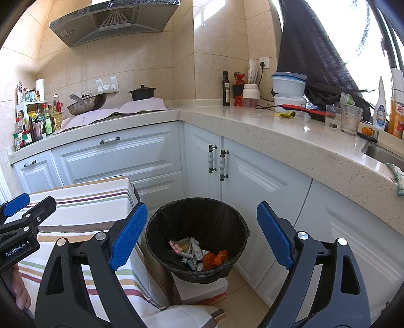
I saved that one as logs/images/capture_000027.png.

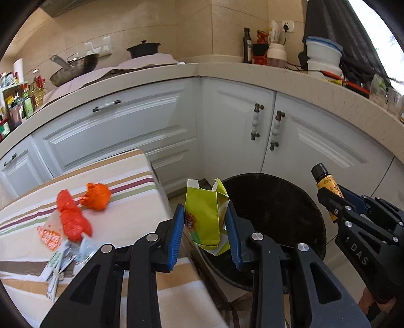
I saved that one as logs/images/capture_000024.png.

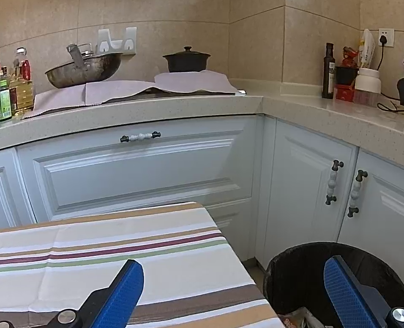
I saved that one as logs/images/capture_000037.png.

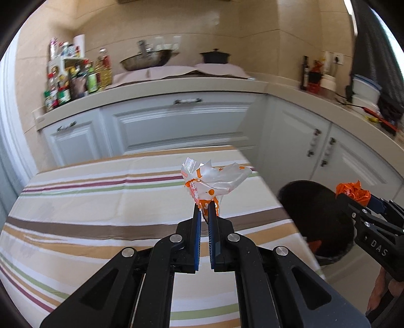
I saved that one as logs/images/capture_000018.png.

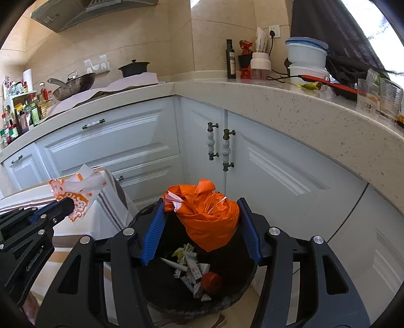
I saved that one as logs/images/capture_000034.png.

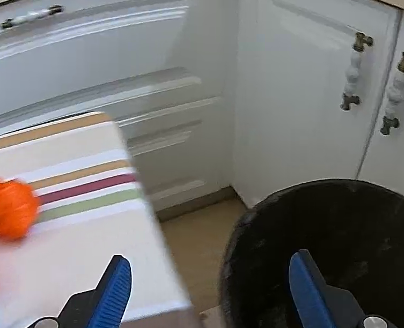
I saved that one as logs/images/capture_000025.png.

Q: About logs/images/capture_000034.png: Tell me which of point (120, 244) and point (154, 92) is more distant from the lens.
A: Probably point (154, 92).
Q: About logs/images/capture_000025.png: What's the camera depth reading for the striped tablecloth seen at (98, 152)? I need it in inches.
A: The camera is 11.3 inches from the striped tablecloth seen at (98, 152).
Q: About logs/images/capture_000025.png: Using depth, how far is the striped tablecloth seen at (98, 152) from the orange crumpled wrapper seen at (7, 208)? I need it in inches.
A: 4.3 inches or so.
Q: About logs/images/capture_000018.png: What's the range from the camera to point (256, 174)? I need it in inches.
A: It's 13.2 inches away.
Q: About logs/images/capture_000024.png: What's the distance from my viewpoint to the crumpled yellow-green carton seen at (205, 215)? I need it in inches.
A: 4.2 inches or so.
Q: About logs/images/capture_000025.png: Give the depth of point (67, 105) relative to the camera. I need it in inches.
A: Around 25.0 inches.
